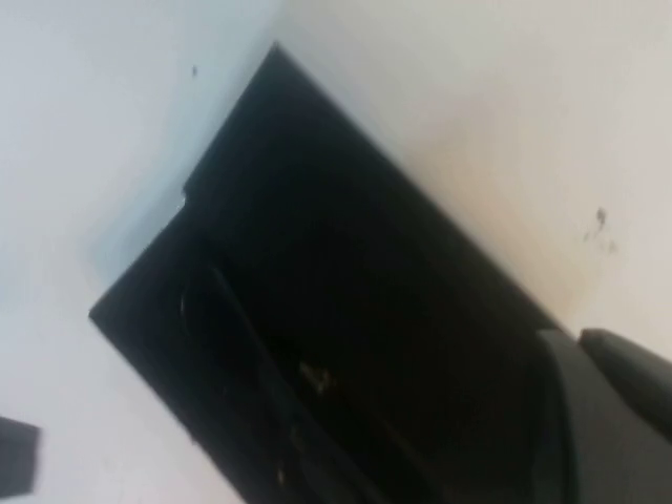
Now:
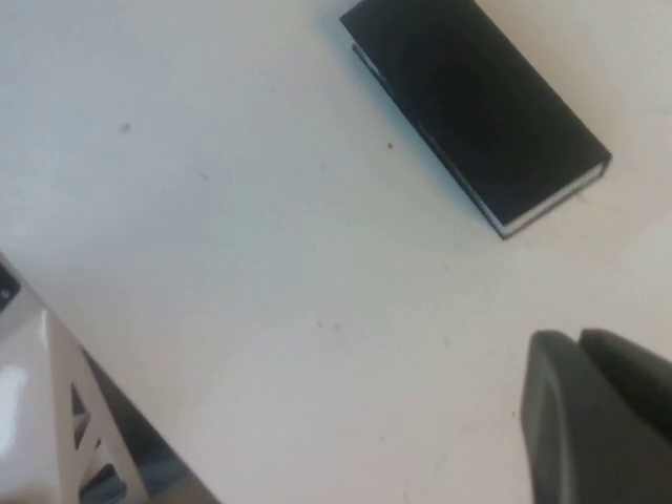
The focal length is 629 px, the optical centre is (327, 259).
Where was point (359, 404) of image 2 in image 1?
out of view
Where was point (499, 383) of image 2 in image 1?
out of view
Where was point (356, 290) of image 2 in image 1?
out of view
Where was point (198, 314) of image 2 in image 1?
out of view
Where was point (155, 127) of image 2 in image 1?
out of view
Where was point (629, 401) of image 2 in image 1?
on the gripper
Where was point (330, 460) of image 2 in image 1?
out of view
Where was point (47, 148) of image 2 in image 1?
out of view
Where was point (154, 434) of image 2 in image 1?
out of view
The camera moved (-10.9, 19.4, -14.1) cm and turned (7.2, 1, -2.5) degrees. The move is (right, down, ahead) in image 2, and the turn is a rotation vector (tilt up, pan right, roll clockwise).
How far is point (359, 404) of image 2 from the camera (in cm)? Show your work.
Same point in image 1: out of view, so can't triangulate
Depth by eye ~ 38.2 cm
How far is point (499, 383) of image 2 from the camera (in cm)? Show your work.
Same point in image 1: out of view, so can't triangulate
Depth by eye ~ 36.4 cm
